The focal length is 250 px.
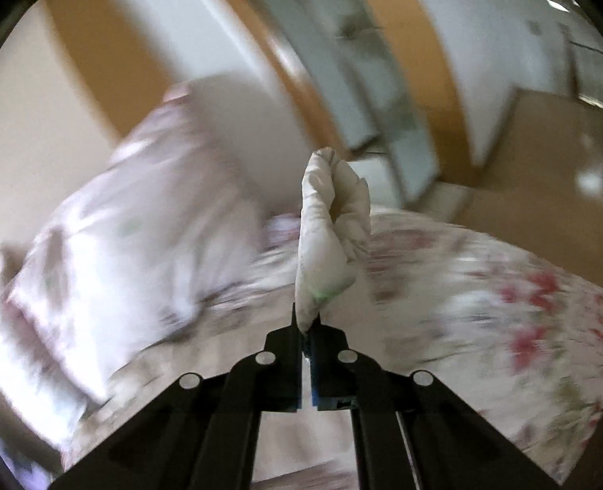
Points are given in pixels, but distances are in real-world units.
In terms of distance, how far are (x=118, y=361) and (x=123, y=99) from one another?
17.83 inches

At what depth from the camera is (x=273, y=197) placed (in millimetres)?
511

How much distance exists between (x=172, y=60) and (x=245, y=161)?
0.270 meters

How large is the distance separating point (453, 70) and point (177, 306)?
1359 mm

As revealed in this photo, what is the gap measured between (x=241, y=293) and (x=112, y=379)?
0.292m

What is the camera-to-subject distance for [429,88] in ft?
3.141

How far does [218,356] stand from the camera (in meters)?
0.295

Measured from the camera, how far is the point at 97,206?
0.818ft

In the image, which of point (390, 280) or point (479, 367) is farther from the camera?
point (390, 280)

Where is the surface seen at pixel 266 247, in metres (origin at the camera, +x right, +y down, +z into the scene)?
(-0.058, 0.004, 0.409)

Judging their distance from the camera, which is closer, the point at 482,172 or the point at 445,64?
the point at 445,64

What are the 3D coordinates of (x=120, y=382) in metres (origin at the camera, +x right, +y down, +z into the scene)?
(-0.299, 0.223, 0.272)

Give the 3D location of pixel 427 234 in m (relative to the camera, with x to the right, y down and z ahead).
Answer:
(0.155, -0.014, 0.273)

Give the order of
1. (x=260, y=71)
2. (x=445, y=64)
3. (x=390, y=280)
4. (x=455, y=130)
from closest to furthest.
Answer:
(x=390, y=280), (x=260, y=71), (x=445, y=64), (x=455, y=130)

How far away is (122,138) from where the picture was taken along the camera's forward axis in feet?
1.058

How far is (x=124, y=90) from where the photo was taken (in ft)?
0.945

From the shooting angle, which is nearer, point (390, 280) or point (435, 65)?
point (390, 280)

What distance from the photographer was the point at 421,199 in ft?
4.265

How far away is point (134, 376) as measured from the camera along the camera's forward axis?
0.280 metres

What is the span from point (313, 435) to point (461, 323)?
0.167m

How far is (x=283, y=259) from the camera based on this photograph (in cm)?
37.0

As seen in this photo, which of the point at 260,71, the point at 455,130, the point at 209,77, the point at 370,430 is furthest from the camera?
the point at 455,130

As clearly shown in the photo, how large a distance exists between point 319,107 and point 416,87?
0.914 m
